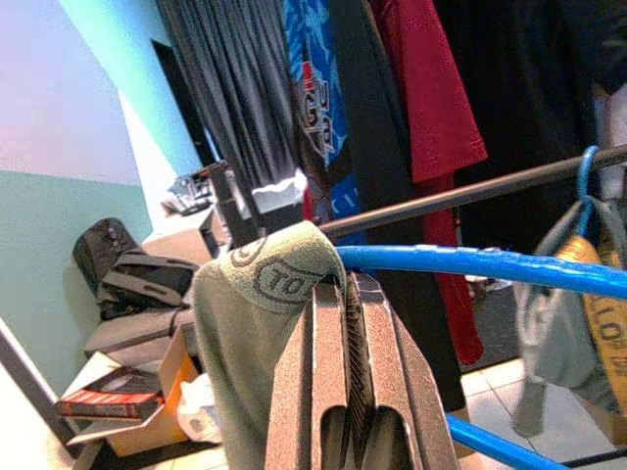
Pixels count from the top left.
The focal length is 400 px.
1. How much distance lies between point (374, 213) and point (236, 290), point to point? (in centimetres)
About 29.4 cm, straight-line.
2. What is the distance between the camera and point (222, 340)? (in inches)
The depth is 4.9 in.
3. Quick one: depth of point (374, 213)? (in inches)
That's 15.6 in.
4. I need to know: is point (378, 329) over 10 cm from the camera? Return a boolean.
False
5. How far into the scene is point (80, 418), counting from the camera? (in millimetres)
1220 mm from the camera.
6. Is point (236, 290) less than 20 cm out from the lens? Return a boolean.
True
